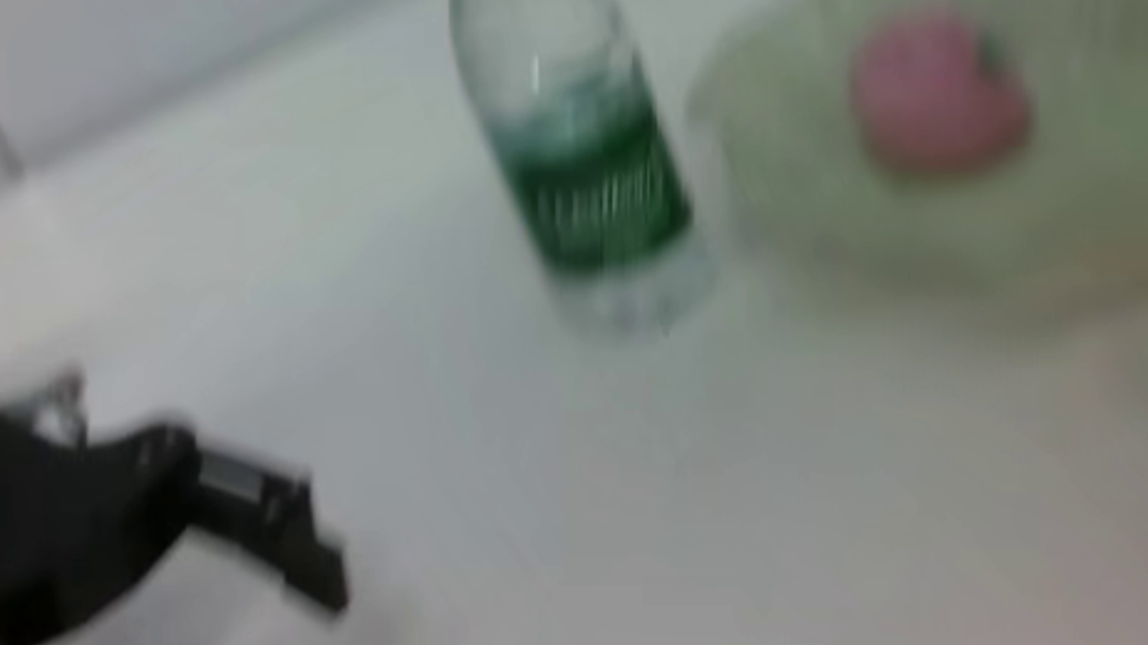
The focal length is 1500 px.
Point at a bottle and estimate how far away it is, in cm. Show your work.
Location: (549, 58)
Endpoints: (480, 118), (638, 54)
Size in pixels = sqrt((638 - 480)**2 + (118 - 54)**2) = 170 px
True size ~ 5.6 cm
Depth = focal length * true size / size in pixels = 1500 * 5.6 / 170 = 49.4 cm
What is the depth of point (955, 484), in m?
0.398
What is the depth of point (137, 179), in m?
0.752
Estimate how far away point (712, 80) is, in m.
0.532
